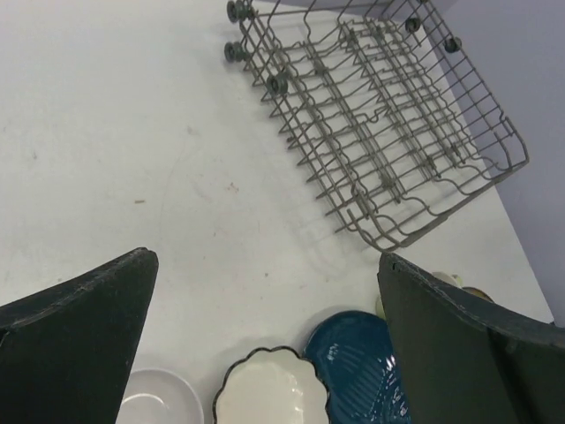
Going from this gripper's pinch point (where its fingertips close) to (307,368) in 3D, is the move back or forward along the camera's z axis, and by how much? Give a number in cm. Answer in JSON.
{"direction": "forward", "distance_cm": 29.9}

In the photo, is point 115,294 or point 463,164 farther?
point 463,164

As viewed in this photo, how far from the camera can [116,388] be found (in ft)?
0.373

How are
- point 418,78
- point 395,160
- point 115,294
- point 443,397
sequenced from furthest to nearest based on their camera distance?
point 418,78
point 395,160
point 115,294
point 443,397

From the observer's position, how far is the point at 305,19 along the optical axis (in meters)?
0.705

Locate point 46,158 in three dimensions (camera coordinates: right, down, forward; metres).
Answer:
(-0.273, -0.062, 0.437)

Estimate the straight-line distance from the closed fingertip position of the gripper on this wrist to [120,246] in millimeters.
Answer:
343

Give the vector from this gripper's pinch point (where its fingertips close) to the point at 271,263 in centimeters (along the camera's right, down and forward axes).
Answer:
(-0.8, 5.1, 36.7)

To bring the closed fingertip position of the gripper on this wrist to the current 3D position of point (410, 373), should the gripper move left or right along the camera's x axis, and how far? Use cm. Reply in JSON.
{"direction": "right", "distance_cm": 4.4}

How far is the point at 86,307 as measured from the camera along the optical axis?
3.78 inches

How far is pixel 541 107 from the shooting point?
0.759m

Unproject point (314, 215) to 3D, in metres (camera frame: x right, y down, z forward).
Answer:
(0.048, 0.006, 0.575)

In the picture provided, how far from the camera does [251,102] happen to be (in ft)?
1.954

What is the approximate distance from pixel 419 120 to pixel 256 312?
0.518 m

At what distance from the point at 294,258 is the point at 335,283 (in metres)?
0.072

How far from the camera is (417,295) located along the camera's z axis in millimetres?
106

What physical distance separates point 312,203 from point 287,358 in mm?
231

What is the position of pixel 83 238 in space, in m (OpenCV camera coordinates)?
(-0.224, 0.030, 0.425)

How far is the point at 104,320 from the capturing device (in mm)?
106

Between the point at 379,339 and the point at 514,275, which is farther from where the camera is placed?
the point at 514,275

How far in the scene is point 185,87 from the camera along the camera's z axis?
0.554 metres

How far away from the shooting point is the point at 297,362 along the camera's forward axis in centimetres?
44.8

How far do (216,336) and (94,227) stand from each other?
0.191m

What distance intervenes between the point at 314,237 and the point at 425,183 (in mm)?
274

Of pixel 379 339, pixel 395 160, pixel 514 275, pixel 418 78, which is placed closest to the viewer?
pixel 379 339
